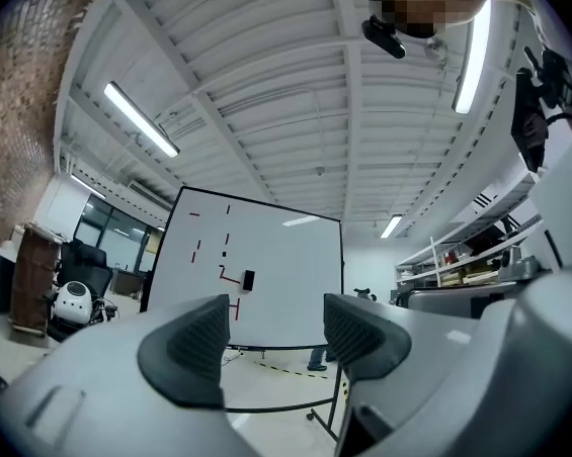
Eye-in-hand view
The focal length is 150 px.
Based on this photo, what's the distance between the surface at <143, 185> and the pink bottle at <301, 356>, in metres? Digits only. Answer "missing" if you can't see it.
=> missing
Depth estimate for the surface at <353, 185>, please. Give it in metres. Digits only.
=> 2.39
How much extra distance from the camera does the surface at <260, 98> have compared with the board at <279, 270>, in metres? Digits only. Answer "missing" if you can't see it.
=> 0.41
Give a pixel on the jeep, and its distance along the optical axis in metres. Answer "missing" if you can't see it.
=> missing
